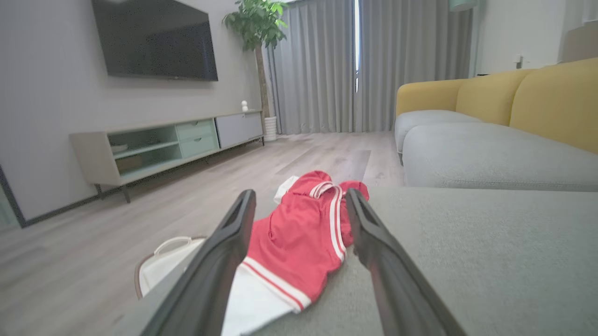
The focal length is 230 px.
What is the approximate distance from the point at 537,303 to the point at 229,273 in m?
0.295

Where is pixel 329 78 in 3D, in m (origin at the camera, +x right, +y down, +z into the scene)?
(0.490, -1.604, 3.661)

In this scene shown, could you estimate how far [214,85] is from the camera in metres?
2.724

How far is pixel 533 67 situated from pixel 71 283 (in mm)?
3030

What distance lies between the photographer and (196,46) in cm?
234.2

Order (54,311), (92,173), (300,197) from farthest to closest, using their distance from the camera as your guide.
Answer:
(92,173), (54,311), (300,197)

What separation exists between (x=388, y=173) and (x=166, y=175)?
197.5cm

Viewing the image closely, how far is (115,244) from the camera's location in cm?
108.5

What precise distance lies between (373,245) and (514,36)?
113.06 inches

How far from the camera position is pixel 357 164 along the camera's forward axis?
1992 millimetres

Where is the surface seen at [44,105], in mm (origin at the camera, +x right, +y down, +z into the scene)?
(-1588, -457, 1336)

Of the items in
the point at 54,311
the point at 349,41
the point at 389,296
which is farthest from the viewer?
the point at 349,41

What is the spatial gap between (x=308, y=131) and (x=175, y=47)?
7.798 ft

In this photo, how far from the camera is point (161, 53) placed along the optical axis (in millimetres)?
1976

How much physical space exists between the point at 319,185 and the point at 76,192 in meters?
1.976

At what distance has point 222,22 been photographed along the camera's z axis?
9.136ft

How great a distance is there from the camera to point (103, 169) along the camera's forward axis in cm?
149.1

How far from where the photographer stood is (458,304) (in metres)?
0.216

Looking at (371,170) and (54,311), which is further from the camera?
(371,170)

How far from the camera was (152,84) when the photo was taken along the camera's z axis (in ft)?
6.578

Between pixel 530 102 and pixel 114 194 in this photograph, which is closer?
pixel 530 102

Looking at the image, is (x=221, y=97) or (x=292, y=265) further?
(x=221, y=97)

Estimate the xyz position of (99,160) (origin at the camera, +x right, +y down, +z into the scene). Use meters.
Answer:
(-1.322, -0.119, 1.473)
